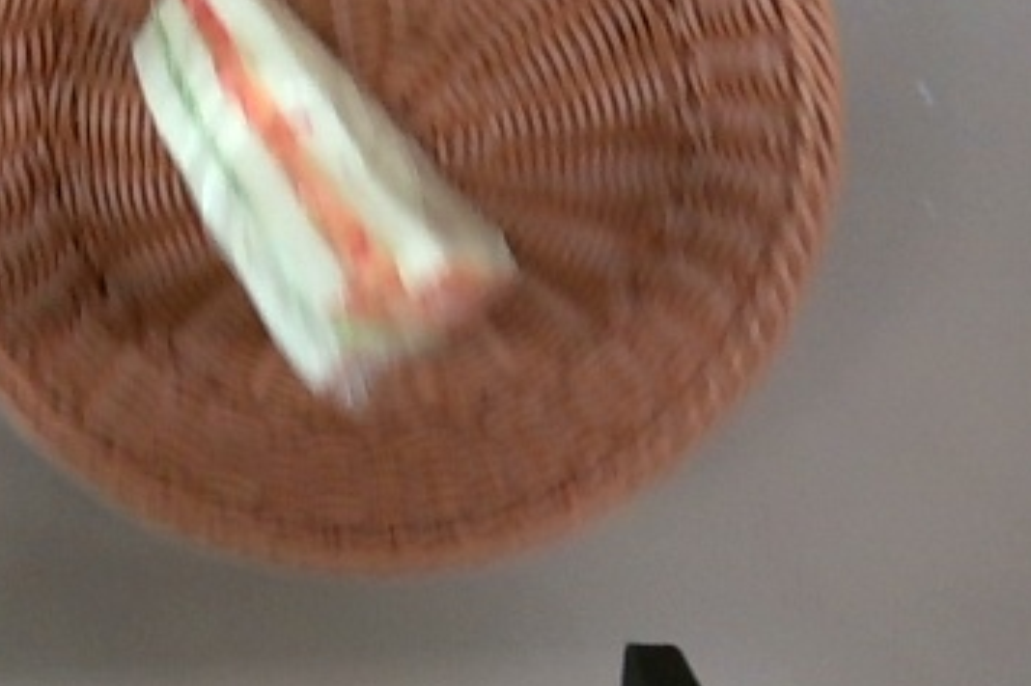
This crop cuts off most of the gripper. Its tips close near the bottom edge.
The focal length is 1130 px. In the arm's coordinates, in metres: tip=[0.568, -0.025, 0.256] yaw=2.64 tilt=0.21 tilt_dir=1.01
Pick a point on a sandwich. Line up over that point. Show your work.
Sandwich: at (314, 206)
Going straight down, the gripper lands at: (338, 320)
Offset right in the picture ~ -0.007 m
Offset up in the picture ~ 0.023 m
Picture right, in the arm's axes = (cos(yaw), sin(yaw)) = (cos(2.64), sin(2.64)) = (-0.877, 0.481)
Picture up, in the arm's axes = (-sin(yaw), cos(yaw)) = (-0.481, -0.877)
Move = offset right * picture right + offset up * picture up = -0.007 * (-0.877, 0.481) + 0.023 * (-0.481, -0.877) = (-0.005, -0.024) m
Goal = tip + move = (0.568, -0.025) + (-0.005, -0.024) = (0.563, -0.049) m
Distance to move = sqrt((-0.005)**2 + (-0.024)**2) = 0.025 m
Lined up to begin with (within 0.02 m)? 0.025 >= 0.02, so no
